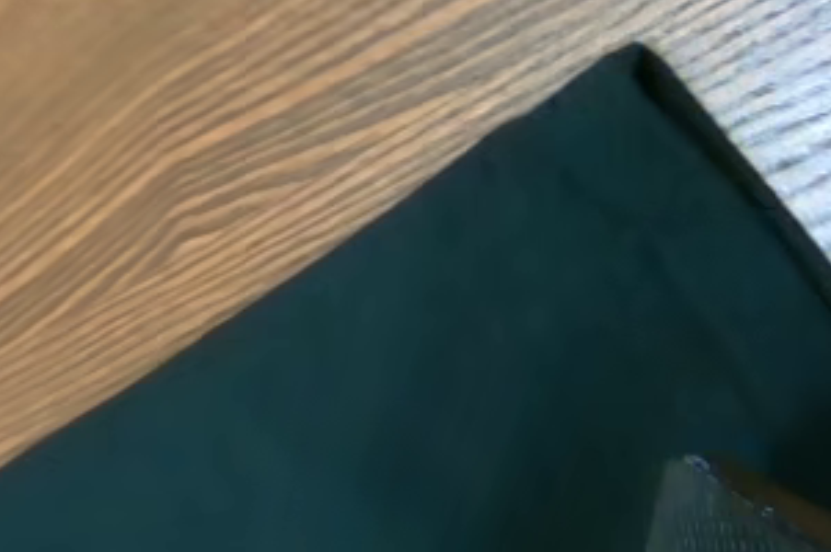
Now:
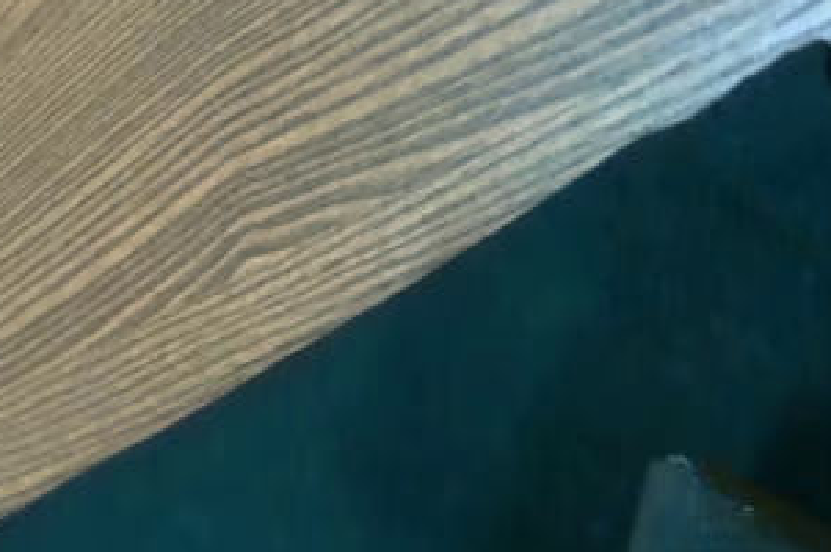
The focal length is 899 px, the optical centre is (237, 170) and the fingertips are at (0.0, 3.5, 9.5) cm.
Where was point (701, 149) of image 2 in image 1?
[545, 134]
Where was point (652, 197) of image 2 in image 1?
[509, 177]
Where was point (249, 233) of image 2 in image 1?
[185, 218]
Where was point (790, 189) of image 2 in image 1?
[613, 164]
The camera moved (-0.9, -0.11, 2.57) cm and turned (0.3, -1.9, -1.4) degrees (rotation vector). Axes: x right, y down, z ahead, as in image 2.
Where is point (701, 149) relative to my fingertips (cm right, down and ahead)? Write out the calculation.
In image 1: (545, 134)
Lens distortion: small
With the camera's turn undone = (545, 134) rotated by (-0.3, 1.9, 1.4) degrees = (579, 146)
Disparity in x = 579 - 701 = -122 px
Pixels from centre = 579 - 237 = 342 px
Depth = (focal length · move right - pixels from centre · move ahead) / disparity = (899 · (-0.9) - 342 · 2.57) / (-122) = (-809.1 - 878.94) / (-122) = -1688.04 / (-122) = 13.8 cm
Right of the camera = (x - centre x) · depth / focal length = (701 - 237) · 13.8 / 899 = 7.1 cm
Down from the camera = (y - centre y) · depth / focal length = (149 - 170) · 13.8 / 899 = -0.3 cm
Offset = (right, down, depth) - fingertips = (7.1, -0.3, 13.8) - (0.0, 3.5, 9.5) = (7.1, -3.8, 4.3) cm
Between the fingers? no
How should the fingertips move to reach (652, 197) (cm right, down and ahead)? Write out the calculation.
In image 1: (509, 177)
Lens distortion: small
With the camera's turn undone = (509, 177) rotated by (-0.3, 1.9, 1.4) degrees = (542, 189)
Disparity in x = 542 - 652 = -110 px
Pixels from centre = 542 - 237 = 305 px
Depth = (focal length · move right - pixels from centre · move ahead) / disparity = (899 · (-0.9) - 305 · 2.57) / (-110) = (-809.1 - 783.85) / (-110) = -1592.95 / (-110) = 14.5 cm
Right of the camera = (x - centre x) · depth / focal length = (652 - 237) · 14.5 / 899 = 6.7 cm
Down from the camera = (y - centre y) · depth / focal length = (197 - 170) · 14.5 / 899 = 0.4 cm
Offset = (right, down, depth) - fingertips = (6.7, 0.4, 14.5) - (0.0, 3.5, 9.5) = (6.7, -3.1, 5.0) cm
Between the fingers? no
